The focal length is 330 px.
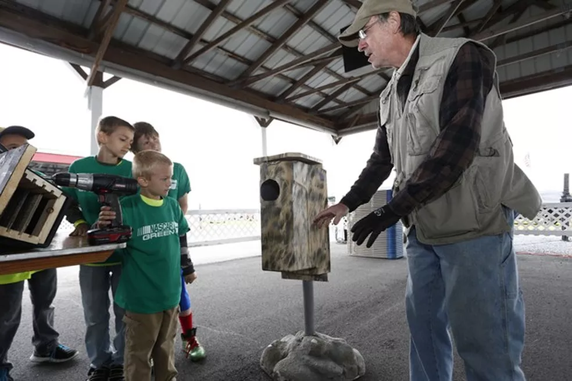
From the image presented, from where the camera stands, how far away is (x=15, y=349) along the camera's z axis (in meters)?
2.05

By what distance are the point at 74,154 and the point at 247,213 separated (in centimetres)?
392

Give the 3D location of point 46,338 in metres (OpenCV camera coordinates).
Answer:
(-1.39, 0.86, 1.90)

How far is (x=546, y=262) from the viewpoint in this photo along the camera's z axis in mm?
4562

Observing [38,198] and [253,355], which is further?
[253,355]

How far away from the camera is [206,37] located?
19.0 ft

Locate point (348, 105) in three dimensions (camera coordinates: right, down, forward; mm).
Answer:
(1806, -2452, 9477)

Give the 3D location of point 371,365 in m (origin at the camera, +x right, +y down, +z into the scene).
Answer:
(0.45, 0.92, 1.73)

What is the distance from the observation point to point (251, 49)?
652 centimetres

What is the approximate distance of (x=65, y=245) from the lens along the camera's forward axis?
89 cm

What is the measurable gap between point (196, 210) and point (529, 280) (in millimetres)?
5653

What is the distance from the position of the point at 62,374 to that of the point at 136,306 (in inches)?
36.8

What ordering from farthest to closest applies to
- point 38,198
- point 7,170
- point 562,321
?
1. point 562,321
2. point 38,198
3. point 7,170

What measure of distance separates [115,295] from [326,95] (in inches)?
339

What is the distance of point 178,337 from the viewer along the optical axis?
2264mm

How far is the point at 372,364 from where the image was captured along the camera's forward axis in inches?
68.3

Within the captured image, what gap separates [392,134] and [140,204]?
1023 millimetres

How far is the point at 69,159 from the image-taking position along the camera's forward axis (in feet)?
20.7

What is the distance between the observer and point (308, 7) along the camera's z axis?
594cm

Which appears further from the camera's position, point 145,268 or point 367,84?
point 367,84

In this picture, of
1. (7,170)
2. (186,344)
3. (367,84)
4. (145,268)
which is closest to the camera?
(7,170)

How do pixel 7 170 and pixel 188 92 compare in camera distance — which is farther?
pixel 188 92

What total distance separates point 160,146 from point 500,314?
1.70m
